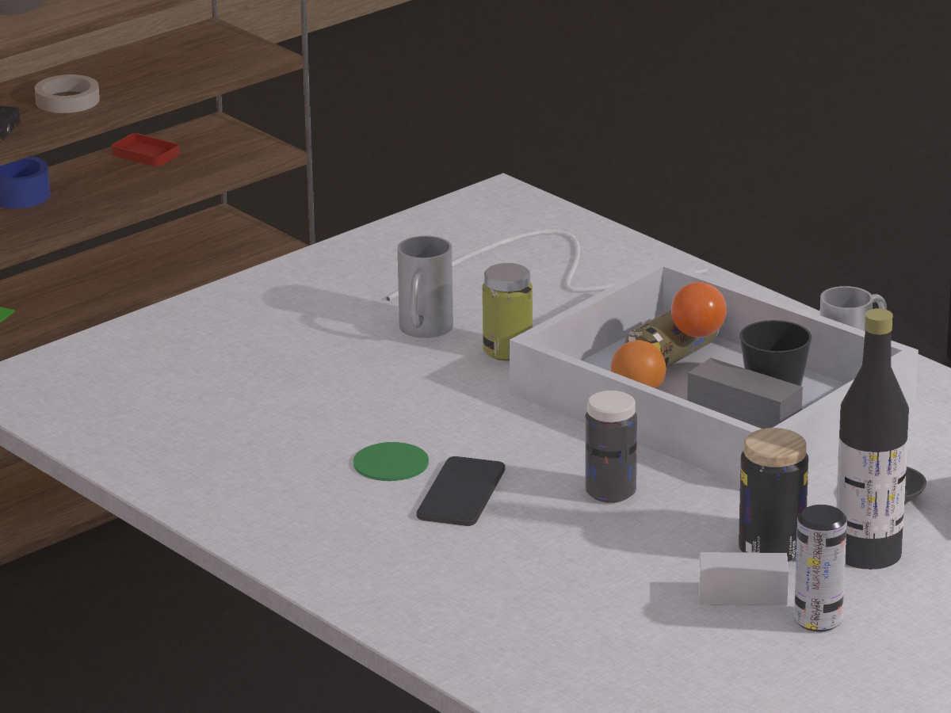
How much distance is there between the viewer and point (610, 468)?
3.936m

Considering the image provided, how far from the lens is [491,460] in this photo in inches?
159.10

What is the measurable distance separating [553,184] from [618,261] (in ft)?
7.047

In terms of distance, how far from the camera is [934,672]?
3.625m

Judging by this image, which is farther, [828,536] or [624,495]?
[624,495]

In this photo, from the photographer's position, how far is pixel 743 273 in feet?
20.724

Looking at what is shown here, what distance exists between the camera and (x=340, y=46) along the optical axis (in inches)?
289.95

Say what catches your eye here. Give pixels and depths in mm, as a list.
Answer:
- bottle [873,453]: 3752 mm
- jar [610,446]: 3923 mm

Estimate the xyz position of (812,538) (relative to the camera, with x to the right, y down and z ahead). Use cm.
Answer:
(36.2, 19.5, 364.7)

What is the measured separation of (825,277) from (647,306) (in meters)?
1.986

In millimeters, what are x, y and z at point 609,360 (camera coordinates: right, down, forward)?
(169, 5, 4283)

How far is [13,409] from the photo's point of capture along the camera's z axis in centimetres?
419.1

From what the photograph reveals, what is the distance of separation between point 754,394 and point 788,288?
219.6 centimetres

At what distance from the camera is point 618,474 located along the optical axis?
155.14 inches

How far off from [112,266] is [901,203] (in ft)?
5.807

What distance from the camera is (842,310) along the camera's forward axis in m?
4.218

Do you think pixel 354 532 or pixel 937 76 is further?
pixel 937 76

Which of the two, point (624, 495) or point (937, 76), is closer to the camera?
point (624, 495)
